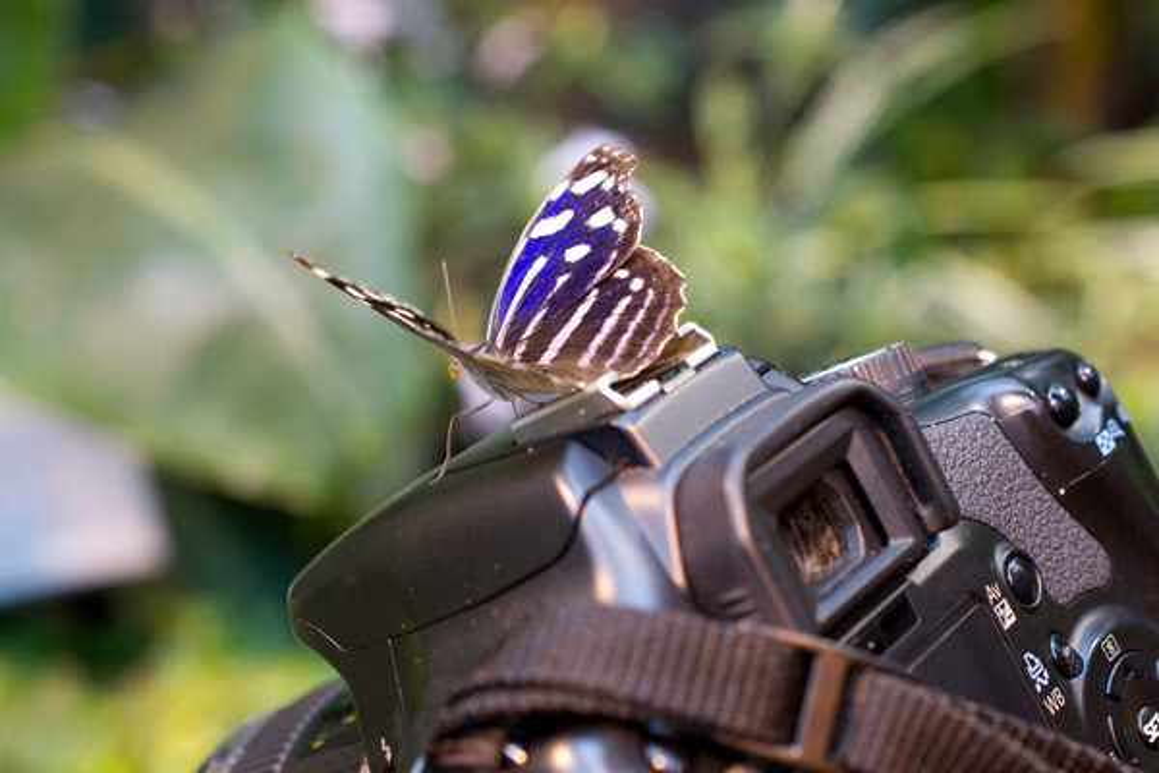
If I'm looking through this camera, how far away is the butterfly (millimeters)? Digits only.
299
